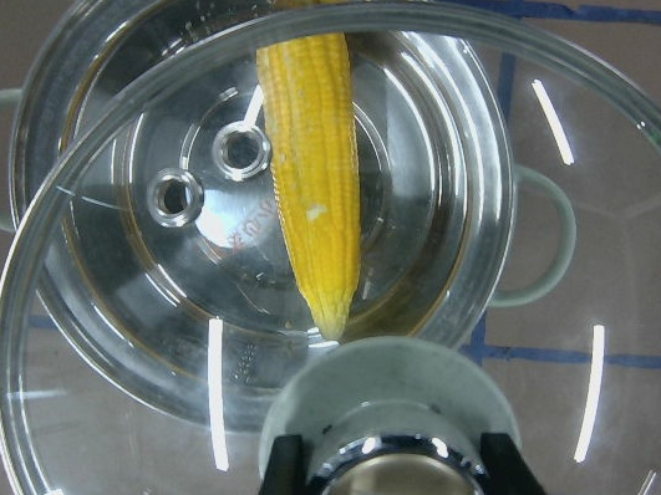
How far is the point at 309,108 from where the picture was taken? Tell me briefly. Maybe 0.301 metres.
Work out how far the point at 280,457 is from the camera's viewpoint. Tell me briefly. The camera is 0.141 metres from the point at 280,457.
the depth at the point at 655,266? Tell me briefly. I'd say 0.409 metres.
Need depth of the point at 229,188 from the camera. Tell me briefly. Its depth is about 0.308 metres.
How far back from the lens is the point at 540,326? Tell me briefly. Depth: 0.422 metres.
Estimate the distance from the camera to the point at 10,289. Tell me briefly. I'd estimate 0.179 metres.
